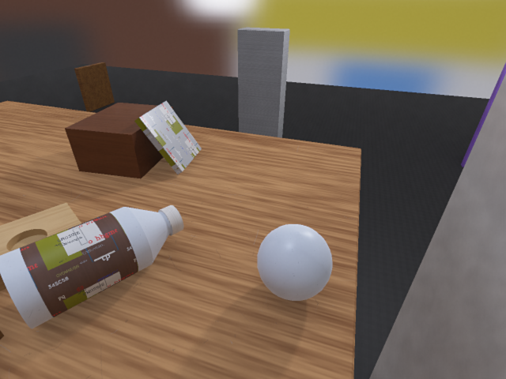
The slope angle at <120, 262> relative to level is 79 deg.
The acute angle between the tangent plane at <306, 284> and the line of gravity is 12 deg.
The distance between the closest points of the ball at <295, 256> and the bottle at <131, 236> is 89 mm.
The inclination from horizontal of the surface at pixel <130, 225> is 29 deg.
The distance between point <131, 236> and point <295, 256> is 144 mm.
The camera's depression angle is 32 deg.
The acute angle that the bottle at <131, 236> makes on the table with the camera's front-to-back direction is 47 deg.
